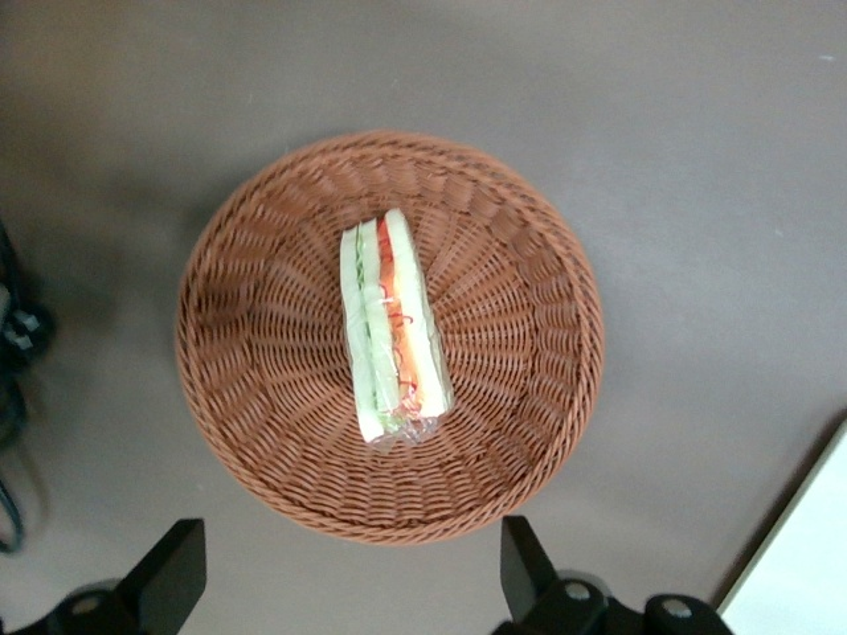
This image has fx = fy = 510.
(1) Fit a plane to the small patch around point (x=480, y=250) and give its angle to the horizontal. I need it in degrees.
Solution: 13 deg
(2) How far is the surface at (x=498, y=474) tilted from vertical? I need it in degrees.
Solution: 31 deg
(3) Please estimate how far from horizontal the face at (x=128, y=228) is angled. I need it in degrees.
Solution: 0 deg
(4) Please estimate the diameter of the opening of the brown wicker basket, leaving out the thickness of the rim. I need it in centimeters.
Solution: 27.4cm
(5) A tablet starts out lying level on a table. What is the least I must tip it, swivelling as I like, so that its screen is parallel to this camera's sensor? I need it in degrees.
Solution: 12 deg
